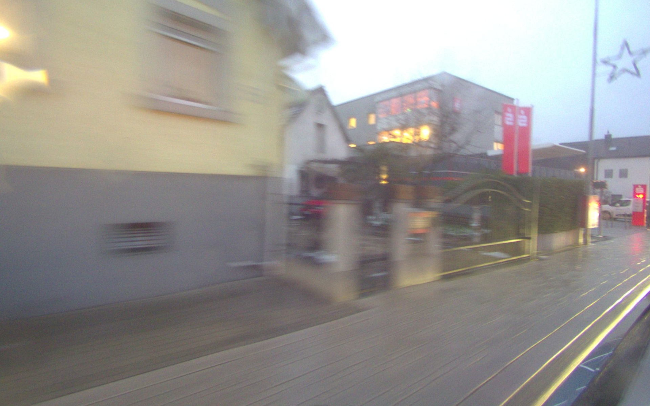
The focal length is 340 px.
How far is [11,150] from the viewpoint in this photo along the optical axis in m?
3.39

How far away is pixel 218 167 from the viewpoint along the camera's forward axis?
4.92 metres

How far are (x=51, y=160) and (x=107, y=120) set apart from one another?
706 millimetres

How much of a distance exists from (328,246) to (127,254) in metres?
5.39

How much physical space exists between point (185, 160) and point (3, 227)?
1.97 meters

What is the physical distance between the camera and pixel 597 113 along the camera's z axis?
37.2 feet

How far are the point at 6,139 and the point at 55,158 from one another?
414 mm

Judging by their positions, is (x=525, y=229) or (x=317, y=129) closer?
(x=525, y=229)

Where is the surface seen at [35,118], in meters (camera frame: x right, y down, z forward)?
(-2.97, -0.80, 3.50)

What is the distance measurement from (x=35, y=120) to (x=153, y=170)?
1.23 metres

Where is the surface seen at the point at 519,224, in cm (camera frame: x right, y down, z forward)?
(516, 65, 873)

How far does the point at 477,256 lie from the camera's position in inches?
315

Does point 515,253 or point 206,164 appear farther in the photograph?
point 515,253

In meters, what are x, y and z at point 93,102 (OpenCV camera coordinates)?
(-2.58, -1.06, 3.82)

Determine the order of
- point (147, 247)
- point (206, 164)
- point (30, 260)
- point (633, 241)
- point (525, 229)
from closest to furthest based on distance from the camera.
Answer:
point (30, 260) → point (147, 247) → point (206, 164) → point (525, 229) → point (633, 241)

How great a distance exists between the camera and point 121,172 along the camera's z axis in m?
4.00

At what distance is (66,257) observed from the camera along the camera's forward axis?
11.9 ft

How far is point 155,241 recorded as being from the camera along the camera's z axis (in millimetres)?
4431

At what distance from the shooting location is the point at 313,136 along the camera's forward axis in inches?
711

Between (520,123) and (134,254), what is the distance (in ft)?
73.7

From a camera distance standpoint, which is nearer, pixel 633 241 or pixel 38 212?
pixel 38 212

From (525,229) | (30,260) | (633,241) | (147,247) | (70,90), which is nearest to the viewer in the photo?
(30,260)

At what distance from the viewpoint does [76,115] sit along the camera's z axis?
12.3ft
